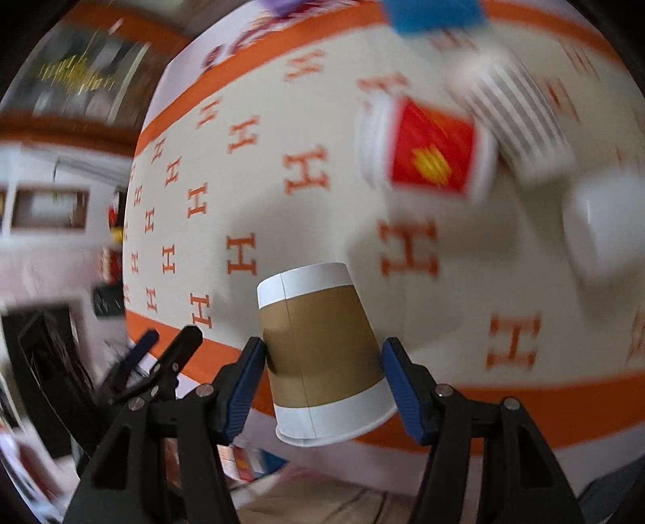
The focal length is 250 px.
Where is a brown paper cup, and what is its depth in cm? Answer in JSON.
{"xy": [330, 390], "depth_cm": 10.3}
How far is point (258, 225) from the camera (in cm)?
24.3
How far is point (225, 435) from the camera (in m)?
0.06
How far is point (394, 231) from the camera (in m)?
0.18
